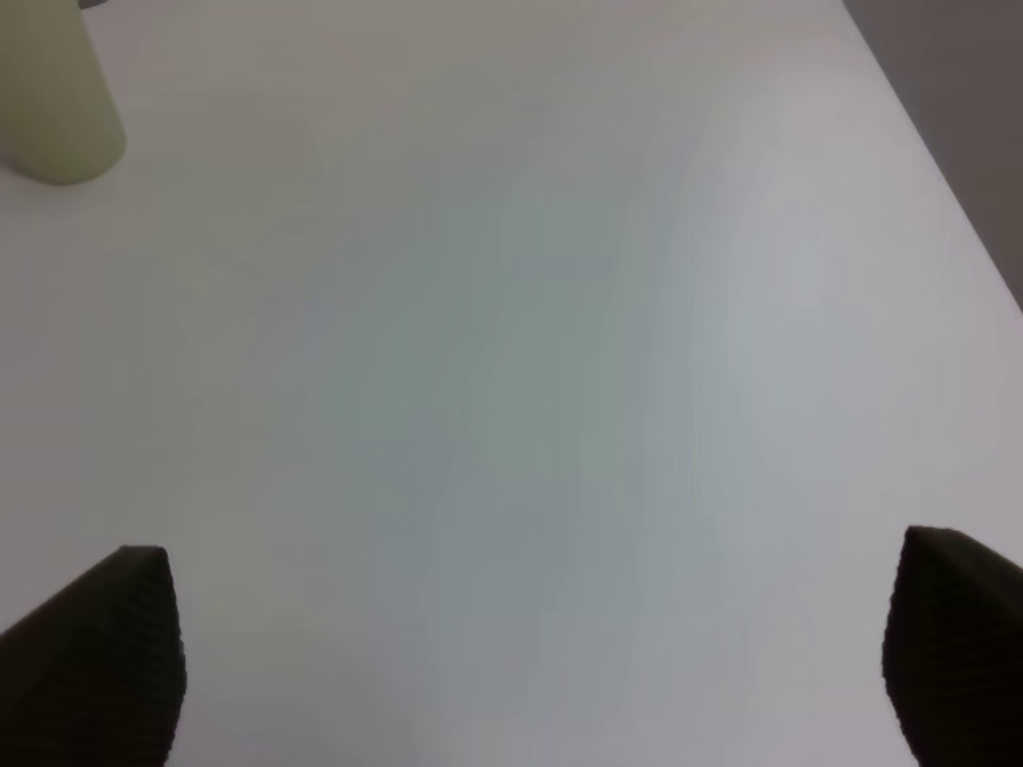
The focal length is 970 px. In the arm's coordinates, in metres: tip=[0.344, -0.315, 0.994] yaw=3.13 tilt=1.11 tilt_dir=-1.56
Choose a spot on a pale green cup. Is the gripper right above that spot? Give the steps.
Pale green cup: pixel (58, 96)
Going straight down, the gripper lands: below the picture
Gap right in the picture ~ -0.217 m
Gap up in the picture ~ 0.361 m
Picture right, in the arm's axes = (cos(yaw), sin(yaw)) = (cos(3.13), sin(3.13)) = (-1.000, 0.012)
Picture up, in the arm's axes = (-sin(yaw), cos(yaw)) = (-0.012, -1.000)
Move = gap right * picture right + gap up * picture up = -0.217 * (-1.000, 0.012) + 0.361 * (-0.012, -1.000) = (0.213, -0.364) m
Target = tip + move = (0.344, -0.315) + (0.213, -0.364) = (0.557, -0.679) m
Length of the move = sqrt(0.213**2 + (-0.364)**2) = 0.422 m
Lined up (within 0.02 m)? 0.422 >= 0.02, so no
